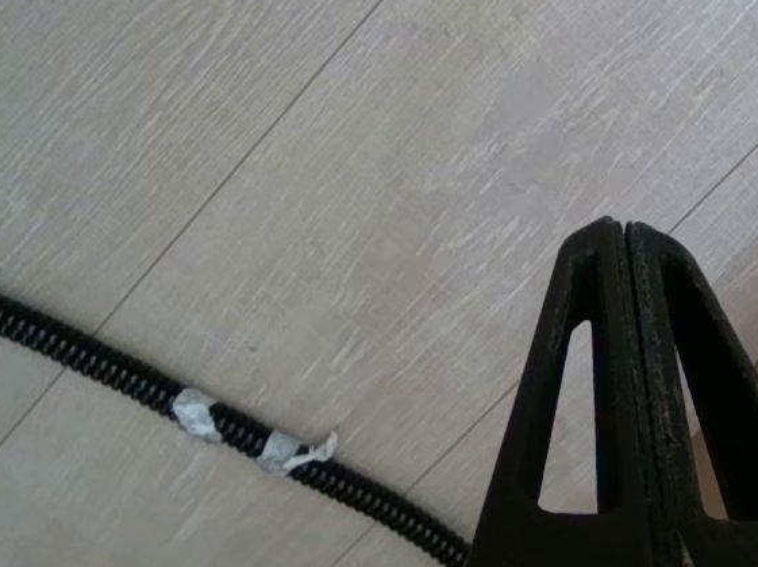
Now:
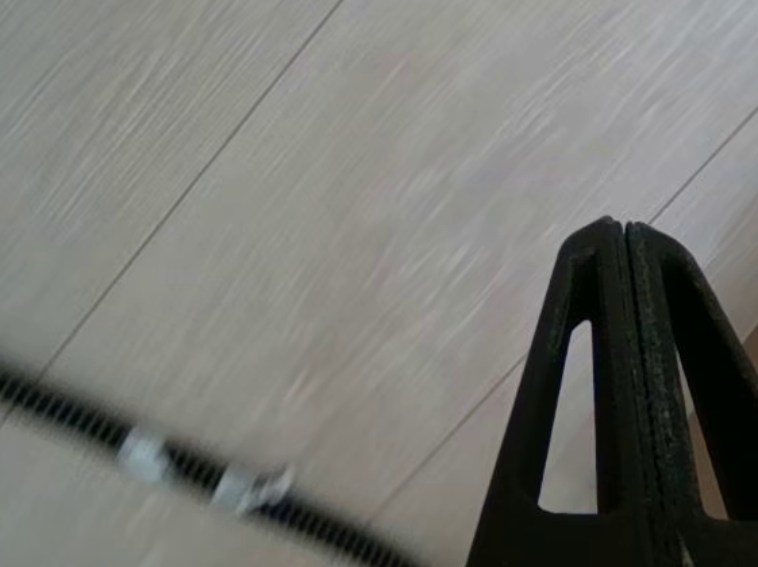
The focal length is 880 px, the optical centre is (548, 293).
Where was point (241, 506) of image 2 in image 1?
[287, 467]
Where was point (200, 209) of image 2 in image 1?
[260, 173]
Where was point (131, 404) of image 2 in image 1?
[183, 364]
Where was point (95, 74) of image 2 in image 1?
[164, 37]
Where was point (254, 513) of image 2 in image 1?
[299, 474]
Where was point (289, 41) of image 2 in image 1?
[355, 9]
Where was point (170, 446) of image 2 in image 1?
[219, 407]
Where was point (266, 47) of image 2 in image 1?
[332, 15]
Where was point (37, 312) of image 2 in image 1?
[96, 269]
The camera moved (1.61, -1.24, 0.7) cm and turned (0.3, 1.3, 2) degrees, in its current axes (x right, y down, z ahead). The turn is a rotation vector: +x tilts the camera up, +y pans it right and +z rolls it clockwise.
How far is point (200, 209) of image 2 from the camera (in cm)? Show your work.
Same point in image 1: (260, 173)
Lens distortion: small
Corrected for the turn = (260, 173) rotated by (-0.3, -1.3, -2) degrees = (234, 187)
Shift in x = 234 - 200 = 34 px
Pixels from centre = 234 - 548 = -314 px
Depth = (focal length · move right - pixels from centre · move ahead) / shift = (880 · 1.61 - (-314) · 0.7) / 34 = (1416.8 - (-219.8)) / 34 = 1636.6 / 34 = 48.1 cm
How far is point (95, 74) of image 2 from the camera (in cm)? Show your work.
Same point in image 1: (164, 37)
Lens distortion: small
Corrected for the turn = (164, 37) rotated by (-0.3, -1.3, -2) degrees = (132, 53)
Shift in x = 132 - 95 = 37 px
Pixels from centre = 132 - 548 = -416 px
Depth = (focal length · move right - pixels from centre · move ahead) / shift = (880 · 1.61 - (-416) · 0.7) / 37 = (1416.8 - (-291.2)) / 37 = 1708 / 37 = 46.2 cm
